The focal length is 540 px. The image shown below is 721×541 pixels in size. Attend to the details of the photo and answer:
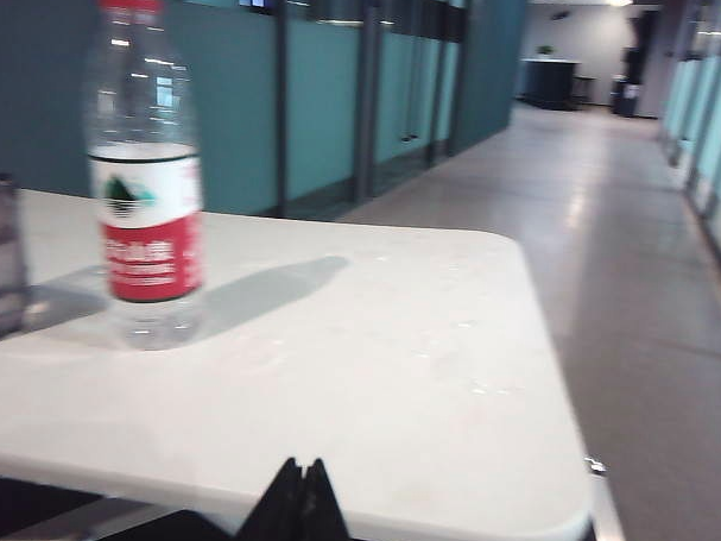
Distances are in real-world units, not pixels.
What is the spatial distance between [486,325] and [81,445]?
28.4cm

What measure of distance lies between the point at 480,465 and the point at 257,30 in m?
2.52

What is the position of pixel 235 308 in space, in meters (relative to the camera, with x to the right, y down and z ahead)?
(-0.099, 0.030, 0.428)

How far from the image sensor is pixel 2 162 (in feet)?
4.97

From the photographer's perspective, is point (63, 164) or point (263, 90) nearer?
point (63, 164)

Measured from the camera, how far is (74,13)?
161.8cm

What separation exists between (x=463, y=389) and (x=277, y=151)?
2.58 m

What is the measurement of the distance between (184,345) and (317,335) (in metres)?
0.09

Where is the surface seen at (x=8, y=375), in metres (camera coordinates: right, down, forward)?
(-0.213, 0.063, 0.329)

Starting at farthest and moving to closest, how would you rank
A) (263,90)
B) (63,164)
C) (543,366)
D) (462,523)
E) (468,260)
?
(263,90) > (63,164) > (468,260) > (543,366) > (462,523)

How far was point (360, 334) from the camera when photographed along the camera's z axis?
1.302ft

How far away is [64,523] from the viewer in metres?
0.43

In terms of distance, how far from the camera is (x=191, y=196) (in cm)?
34.6

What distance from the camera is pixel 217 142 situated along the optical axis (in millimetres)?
2346

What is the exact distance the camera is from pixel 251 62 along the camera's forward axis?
2440 millimetres

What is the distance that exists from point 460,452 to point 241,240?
1.225 ft

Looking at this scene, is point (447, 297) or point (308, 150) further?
point (308, 150)

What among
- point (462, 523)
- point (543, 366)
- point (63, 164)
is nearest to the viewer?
point (462, 523)

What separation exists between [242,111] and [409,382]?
233.1 cm

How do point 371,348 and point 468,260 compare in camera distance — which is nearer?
point 371,348

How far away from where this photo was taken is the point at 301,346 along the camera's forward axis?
0.38 m

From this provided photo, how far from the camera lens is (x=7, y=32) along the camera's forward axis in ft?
4.76

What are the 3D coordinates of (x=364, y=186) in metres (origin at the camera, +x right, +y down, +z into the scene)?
(0.025, -0.596, 3.812)
